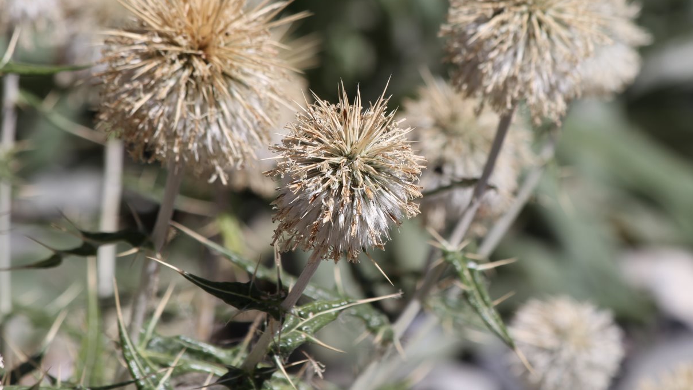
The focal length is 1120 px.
Operator: Could you check which is nearer to the camera, the beige spiky globe at (194,64) or the thistle stem at (5,196)?
Robot: The beige spiky globe
Operator: I want to know how far the slender stalk at (482,251) is from the camera.
Robot: About 28.9cm
